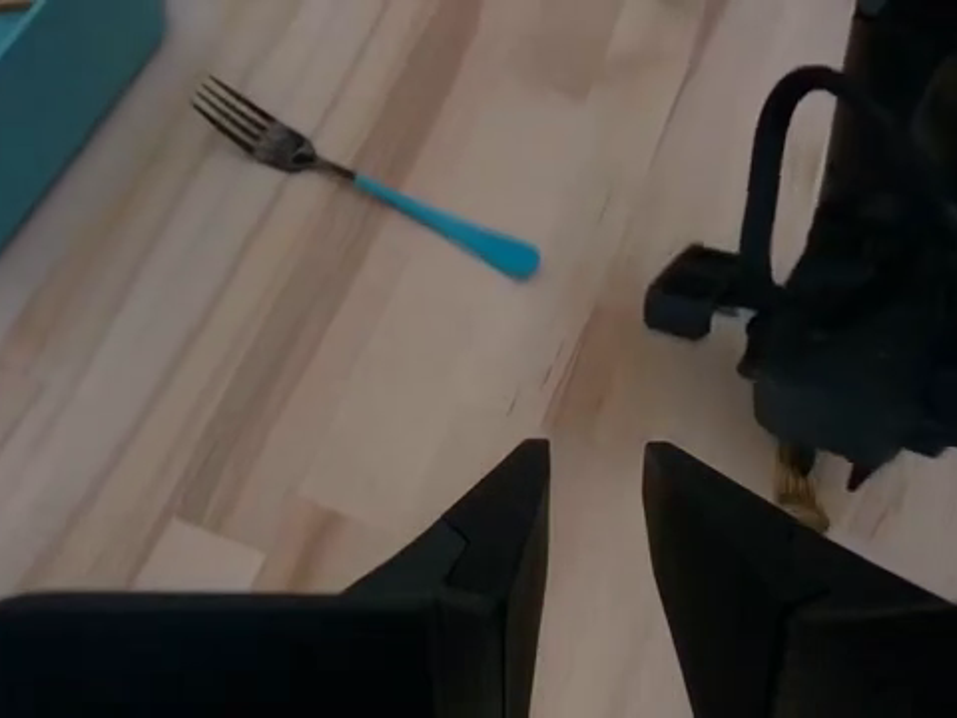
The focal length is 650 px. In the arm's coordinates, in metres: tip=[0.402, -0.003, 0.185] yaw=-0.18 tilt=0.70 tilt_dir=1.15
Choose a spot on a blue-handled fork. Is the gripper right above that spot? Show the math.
Blue-handled fork: at (276, 146)
Where the gripper would land: (488, 543)
Gap right in the picture: about -0.109 m
Gap up in the picture: about 0.181 m
Picture right, in the arm's axes = (cos(yaw), sin(yaw)) = (cos(-0.18), sin(-0.18)) = (0.984, -0.179)
Picture up, in the arm's axes = (-sin(yaw), cos(yaw)) = (0.179, 0.984)
Move = gap right * picture right + gap up * picture up = -0.109 * (0.984, -0.179) + 0.181 * (0.179, 0.984) = (-0.075, 0.198) m
New position = tip + move = (0.402, -0.003) + (-0.075, 0.198) = (0.327, 0.195) m
Length of the move = sqrt((-0.075)^2 + 0.198^2) = 0.212 m
Lined up (within 0.02 m)? 0.212 >= 0.02, so no
